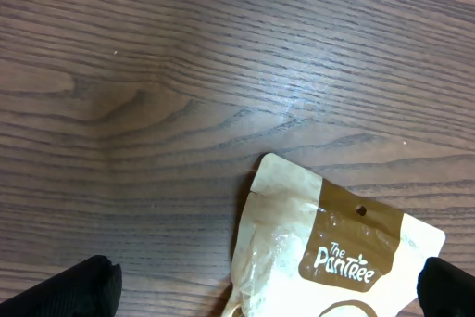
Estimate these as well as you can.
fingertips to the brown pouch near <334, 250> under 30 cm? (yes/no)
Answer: Yes
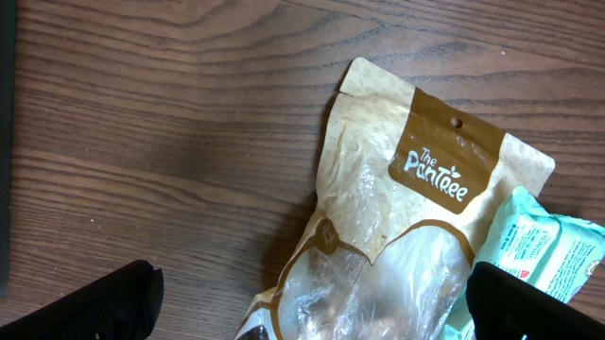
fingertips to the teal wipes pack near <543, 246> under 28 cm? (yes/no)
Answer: Yes
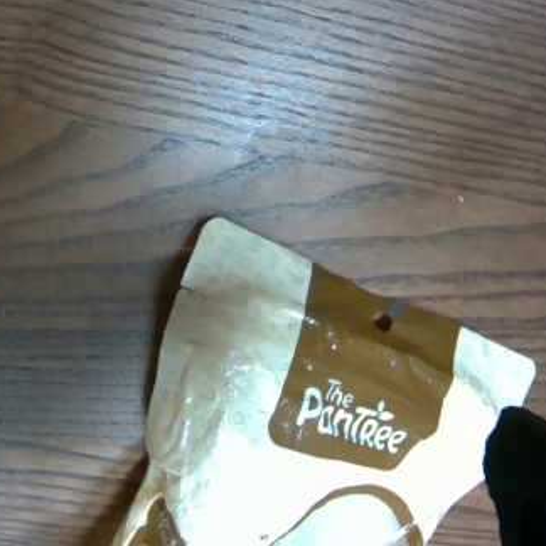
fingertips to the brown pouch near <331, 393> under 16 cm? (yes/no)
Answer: Yes
